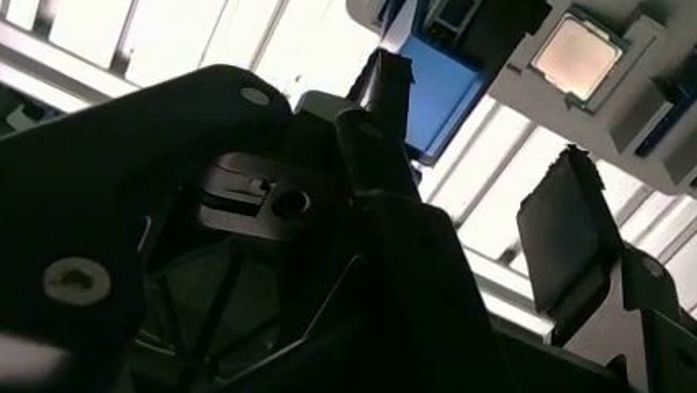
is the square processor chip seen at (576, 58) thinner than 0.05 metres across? yes
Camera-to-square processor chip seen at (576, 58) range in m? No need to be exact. 0.31 metres
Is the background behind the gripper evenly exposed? No, parts of it are so bright that they look washed out.
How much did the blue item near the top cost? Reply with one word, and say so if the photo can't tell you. Unknown
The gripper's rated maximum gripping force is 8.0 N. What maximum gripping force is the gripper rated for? 8.0 N
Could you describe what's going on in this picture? Dark mechanical gripper parts fill much of the view, with two jaws reaching up toward a bright, slatted background. Near the top there is a blue rectangular item, and at the upper right a square, chip-like piece with a pale face sits on a grey surface.
